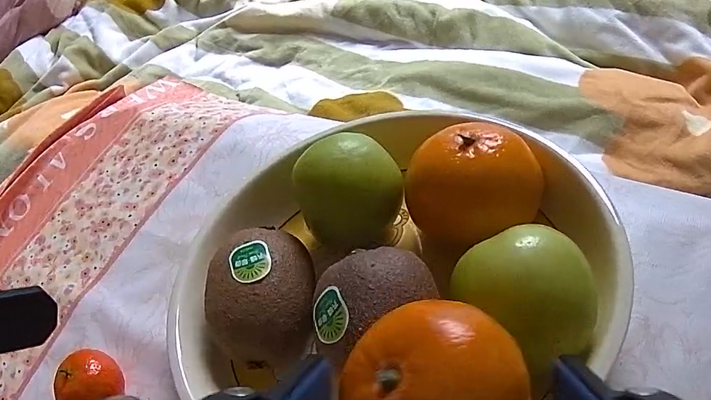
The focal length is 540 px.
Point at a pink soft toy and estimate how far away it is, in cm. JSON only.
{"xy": [11, 16], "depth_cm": 82.3}
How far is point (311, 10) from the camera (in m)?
0.81
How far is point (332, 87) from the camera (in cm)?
72.0
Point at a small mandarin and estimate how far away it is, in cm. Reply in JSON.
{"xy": [88, 381], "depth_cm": 21.5}
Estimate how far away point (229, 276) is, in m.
0.22
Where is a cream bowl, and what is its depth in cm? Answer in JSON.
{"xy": [611, 226], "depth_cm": 21.6}
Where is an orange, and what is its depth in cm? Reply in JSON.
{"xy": [473, 186], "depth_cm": 22.4}
